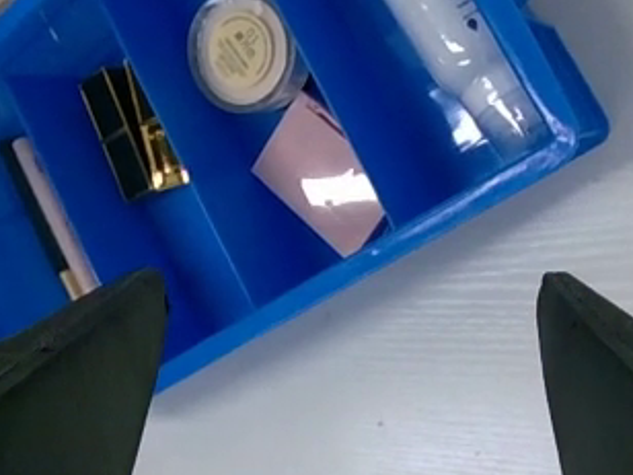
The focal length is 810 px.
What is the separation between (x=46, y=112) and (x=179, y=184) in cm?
8.3

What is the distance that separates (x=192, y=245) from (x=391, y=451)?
0.508ft

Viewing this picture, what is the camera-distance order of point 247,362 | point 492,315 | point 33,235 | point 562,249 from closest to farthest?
point 562,249, point 492,315, point 247,362, point 33,235

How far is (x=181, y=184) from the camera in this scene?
0.44 meters

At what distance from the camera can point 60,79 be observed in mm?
453

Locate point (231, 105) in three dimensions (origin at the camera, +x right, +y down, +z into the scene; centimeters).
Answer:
(-4.1, -6.5, 39.7)

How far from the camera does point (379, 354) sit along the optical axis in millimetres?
418

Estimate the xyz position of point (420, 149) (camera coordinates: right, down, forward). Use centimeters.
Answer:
(4.8, -4.1, 37.1)

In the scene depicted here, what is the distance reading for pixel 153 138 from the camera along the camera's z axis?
437mm

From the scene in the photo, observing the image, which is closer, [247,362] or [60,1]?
[60,1]

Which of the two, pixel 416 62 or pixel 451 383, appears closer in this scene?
pixel 416 62

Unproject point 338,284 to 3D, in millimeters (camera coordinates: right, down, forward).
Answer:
(9, 19, 325)

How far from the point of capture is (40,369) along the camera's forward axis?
10.2cm

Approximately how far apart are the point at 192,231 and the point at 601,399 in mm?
365

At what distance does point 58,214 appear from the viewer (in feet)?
1.67

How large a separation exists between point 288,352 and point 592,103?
0.21 metres

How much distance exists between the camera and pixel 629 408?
0.311 feet

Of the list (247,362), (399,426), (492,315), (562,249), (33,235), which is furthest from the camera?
(33,235)

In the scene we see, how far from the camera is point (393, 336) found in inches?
16.22

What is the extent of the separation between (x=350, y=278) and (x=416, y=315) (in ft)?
0.30

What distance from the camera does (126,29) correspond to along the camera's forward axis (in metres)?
0.39

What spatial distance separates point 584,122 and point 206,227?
23.4cm

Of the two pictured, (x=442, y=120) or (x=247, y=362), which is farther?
(x=247, y=362)
